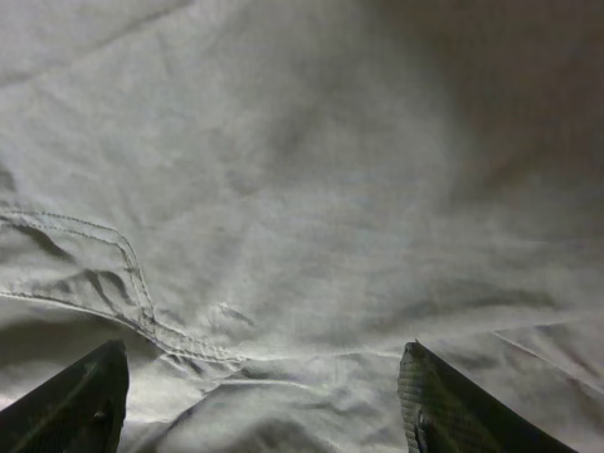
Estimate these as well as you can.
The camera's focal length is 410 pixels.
Q1. From the camera's viewpoint, is the surface at (466, 225) closer in than the surface at (366, 375)?
A1. Yes

Q2. is the surface at (78, 155) nearer to camera compared to the surface at (451, 178)
A2. No

Q3. How far would I have to move to get from the surface at (451, 178) to the surface at (277, 140) in a straight line? (in m) Reply in plain English.
A3. Just about 0.063 meters.

Q4. distance the surface at (78, 155) and the surface at (366, 375)
(in m) Reply in plain English.
A4. About 0.161 meters.

Q5. Is the surface at (48, 249) set back farther from the camera than the surface at (277, 140)?
A5. Yes

Q6. I want to know how far the surface at (483, 125) is from the camera. (in m) Reply in plain English.
A6. About 0.137 meters from the camera.

